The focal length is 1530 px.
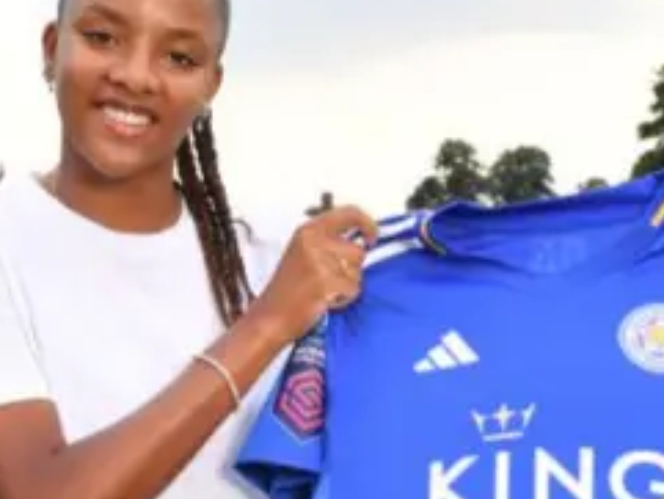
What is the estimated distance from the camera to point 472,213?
2.62m

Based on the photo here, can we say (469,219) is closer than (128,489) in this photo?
No

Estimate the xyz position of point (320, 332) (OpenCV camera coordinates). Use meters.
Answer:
(-0.02, 0.14, 2.51)

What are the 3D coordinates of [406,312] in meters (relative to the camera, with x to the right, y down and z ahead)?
(0.13, 0.11, 2.60)

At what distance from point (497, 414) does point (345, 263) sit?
0.41m

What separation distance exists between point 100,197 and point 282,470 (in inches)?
19.3

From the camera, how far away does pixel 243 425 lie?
7.74ft

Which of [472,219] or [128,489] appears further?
[472,219]

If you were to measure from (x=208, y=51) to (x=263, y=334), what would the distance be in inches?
17.2

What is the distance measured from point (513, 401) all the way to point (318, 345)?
34 centimetres

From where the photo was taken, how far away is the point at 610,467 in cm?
244

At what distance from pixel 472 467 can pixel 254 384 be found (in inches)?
16.7

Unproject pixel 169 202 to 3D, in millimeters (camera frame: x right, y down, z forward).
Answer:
(-249, -72, 2358)

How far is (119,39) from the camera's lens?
221 cm

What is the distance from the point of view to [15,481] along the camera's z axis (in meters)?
2.07

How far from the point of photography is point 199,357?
2.10 metres

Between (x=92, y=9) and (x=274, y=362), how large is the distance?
57 cm

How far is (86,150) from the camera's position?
7.31 feet

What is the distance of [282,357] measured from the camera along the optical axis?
96.0 inches

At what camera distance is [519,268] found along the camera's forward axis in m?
2.64

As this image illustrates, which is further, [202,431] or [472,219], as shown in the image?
[472,219]
